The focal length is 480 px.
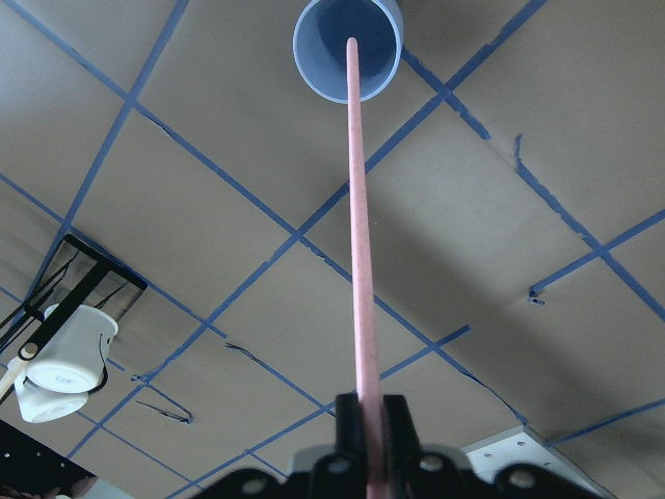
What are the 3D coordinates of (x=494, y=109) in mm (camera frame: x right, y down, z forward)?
(148, -130, 449)

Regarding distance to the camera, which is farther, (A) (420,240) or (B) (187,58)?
(A) (420,240)

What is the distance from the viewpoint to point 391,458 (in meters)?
0.12

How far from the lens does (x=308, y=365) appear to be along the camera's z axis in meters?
0.73

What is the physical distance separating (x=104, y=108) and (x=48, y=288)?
35.5 cm

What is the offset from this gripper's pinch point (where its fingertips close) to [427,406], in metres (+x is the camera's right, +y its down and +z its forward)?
(0.127, 0.177, 0.560)

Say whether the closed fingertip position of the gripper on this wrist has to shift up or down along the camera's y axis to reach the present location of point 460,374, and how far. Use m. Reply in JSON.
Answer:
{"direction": "down", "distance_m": 0.114}

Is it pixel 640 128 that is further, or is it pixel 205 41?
pixel 205 41

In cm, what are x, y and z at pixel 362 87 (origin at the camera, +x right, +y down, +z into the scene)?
(2.2, -12.8, 38.2)

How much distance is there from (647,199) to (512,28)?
0.698ft

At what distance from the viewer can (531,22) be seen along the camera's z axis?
0.40 metres

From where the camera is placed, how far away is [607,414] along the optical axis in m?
0.64

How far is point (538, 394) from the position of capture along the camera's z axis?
652 millimetres

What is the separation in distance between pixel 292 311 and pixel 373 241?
17.2 centimetres

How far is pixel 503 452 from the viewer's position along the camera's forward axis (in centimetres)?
71.8

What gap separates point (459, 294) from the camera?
0.58 meters

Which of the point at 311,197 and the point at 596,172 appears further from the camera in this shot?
the point at 311,197

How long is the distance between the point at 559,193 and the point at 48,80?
1.848 ft

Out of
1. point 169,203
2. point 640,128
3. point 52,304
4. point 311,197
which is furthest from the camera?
point 52,304

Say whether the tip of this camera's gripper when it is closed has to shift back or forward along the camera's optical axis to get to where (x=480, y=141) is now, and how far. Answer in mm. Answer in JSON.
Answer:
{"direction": "forward", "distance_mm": 309}

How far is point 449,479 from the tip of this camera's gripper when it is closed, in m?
0.06

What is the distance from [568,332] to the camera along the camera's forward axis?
0.58 metres

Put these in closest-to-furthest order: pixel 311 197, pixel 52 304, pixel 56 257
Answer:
pixel 311 197 → pixel 56 257 → pixel 52 304

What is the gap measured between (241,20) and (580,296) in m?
0.46

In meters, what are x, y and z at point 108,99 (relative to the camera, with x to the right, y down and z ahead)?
(-0.251, -0.167, 0.535)

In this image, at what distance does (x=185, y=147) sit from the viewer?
1.805 ft

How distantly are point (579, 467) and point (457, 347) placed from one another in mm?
295
